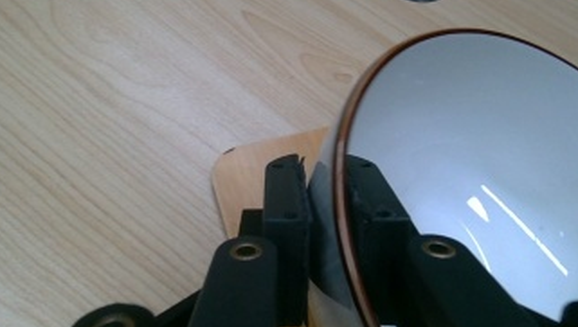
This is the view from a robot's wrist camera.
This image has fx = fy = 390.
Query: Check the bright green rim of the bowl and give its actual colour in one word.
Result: Brown
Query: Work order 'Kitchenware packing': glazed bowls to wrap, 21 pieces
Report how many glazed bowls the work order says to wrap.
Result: 21 pieces
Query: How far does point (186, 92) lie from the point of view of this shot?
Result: 17.3 cm
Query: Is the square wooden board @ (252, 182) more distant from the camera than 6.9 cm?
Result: yes
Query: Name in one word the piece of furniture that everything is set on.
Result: Table
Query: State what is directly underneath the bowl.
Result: a wooden board
